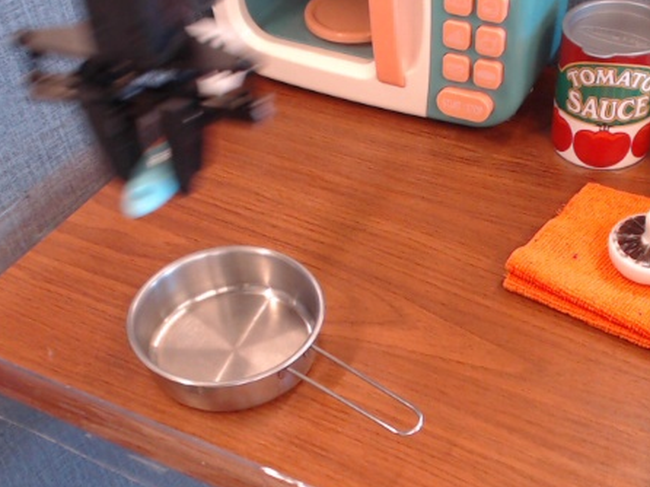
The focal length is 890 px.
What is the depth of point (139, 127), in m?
0.408
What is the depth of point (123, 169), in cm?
39.9
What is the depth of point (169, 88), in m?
0.380
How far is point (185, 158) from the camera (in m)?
0.388
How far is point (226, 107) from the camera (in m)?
0.376
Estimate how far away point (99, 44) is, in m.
0.356
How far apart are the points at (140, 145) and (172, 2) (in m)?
0.077
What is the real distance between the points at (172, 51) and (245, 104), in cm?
3.6
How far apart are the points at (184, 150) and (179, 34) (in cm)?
4.8
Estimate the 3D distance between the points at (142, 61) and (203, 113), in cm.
3.3
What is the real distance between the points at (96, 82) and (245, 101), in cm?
6.3
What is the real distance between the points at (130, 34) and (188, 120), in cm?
4.1
